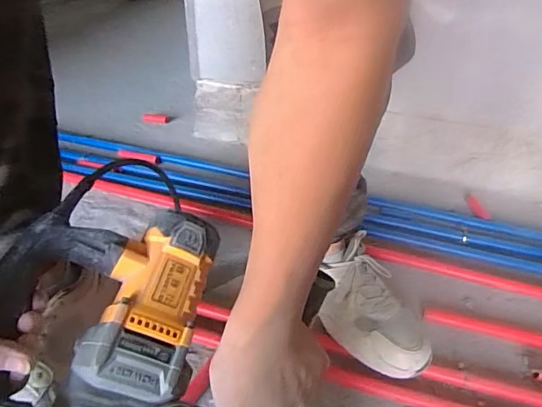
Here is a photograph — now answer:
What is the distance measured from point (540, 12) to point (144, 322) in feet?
2.685

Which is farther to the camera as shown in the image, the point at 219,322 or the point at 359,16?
the point at 219,322

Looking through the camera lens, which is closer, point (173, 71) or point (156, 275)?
point (156, 275)

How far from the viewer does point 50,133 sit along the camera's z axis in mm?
472

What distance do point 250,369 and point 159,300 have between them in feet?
0.432

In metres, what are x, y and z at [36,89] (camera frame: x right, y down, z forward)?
(-0.234, -0.116, 0.451)

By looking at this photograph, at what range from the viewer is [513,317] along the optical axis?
650 mm

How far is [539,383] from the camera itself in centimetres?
56.1

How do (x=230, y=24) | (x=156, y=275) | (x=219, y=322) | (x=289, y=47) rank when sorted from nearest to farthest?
(x=289, y=47) < (x=156, y=275) < (x=219, y=322) < (x=230, y=24)

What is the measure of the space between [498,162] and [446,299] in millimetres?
382

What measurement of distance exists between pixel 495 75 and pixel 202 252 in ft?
2.281

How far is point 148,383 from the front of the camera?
15.72 inches

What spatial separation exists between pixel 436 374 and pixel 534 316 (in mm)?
211

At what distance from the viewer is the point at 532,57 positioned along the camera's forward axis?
0.771m

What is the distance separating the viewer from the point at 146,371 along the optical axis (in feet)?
1.314

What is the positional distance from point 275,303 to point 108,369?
6.80 inches

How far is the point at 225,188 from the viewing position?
92.3 cm

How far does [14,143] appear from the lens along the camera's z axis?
42.7 centimetres

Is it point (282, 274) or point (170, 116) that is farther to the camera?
point (170, 116)

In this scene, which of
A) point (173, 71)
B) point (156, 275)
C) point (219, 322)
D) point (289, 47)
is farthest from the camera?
point (173, 71)

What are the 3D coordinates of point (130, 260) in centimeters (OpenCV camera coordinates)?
(-13.8, 5.6, 44.0)

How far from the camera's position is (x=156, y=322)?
0.418 m

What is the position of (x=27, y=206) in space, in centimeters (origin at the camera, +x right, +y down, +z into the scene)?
(-24.1, 0.2, 44.9)
